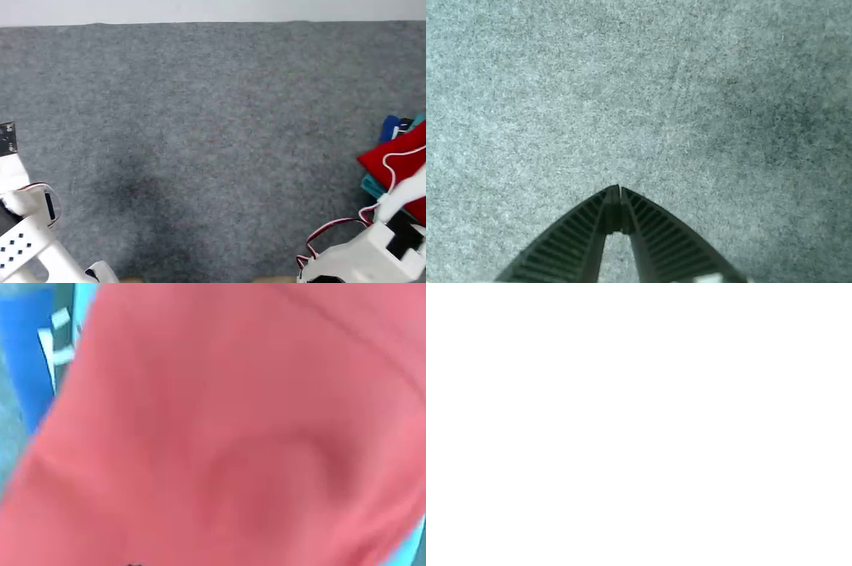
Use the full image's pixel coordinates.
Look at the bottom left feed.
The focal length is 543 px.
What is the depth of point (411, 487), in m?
0.18
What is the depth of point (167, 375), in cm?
19.6
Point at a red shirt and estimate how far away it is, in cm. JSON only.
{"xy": [269, 446], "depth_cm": 17.5}
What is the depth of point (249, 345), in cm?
18.8
